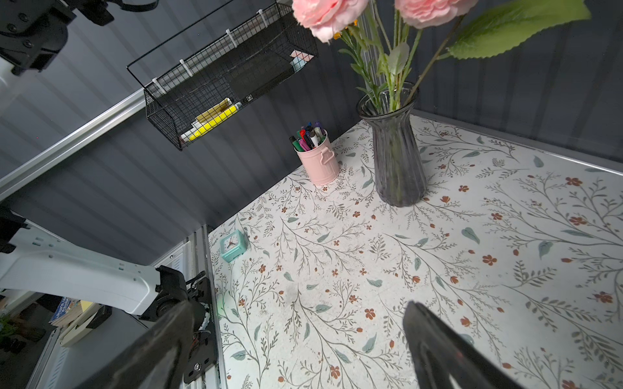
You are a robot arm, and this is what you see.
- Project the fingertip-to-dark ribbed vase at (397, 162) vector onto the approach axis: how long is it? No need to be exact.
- 318 mm
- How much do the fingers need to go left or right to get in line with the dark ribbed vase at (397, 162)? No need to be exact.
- Right: 171 mm
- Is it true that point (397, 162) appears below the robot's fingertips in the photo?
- No
